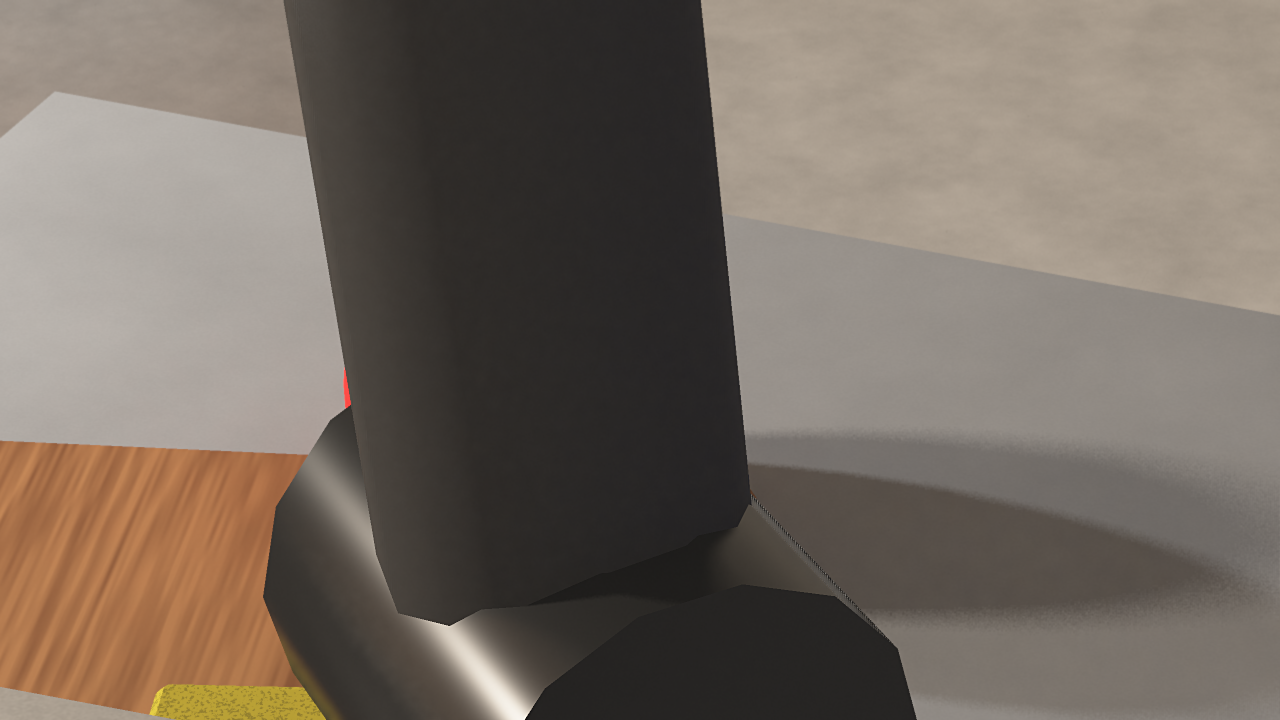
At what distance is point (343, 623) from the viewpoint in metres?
0.65

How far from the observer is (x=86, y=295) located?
1.03 meters

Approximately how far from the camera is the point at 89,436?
38.27 inches

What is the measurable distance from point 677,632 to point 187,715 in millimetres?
244

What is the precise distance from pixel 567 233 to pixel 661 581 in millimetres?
64

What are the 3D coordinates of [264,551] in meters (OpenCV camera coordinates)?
(-0.089, 0.045, 0.925)

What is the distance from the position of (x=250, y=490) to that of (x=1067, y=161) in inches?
59.56

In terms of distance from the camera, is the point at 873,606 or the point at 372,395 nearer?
the point at 372,395

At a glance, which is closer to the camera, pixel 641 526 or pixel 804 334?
pixel 641 526

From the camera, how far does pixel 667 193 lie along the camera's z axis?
23.08 inches

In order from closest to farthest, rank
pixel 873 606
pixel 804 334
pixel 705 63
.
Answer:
1. pixel 705 63
2. pixel 873 606
3. pixel 804 334

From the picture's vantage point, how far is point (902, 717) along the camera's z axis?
637 mm

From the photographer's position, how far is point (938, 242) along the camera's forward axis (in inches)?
91.64

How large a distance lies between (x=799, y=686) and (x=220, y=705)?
23.6 centimetres

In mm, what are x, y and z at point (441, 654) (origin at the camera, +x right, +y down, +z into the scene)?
(-32, 47, 622)

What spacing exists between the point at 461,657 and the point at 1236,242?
68.78 inches

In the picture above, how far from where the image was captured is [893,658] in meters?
0.63

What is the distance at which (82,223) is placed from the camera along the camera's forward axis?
1.06 m

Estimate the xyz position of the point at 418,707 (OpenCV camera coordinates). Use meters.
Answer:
(-0.035, 0.056, 0.623)

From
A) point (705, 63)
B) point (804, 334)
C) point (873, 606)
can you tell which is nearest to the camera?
point (705, 63)

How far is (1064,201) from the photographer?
236.6 cm

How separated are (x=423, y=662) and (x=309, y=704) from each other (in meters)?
0.21
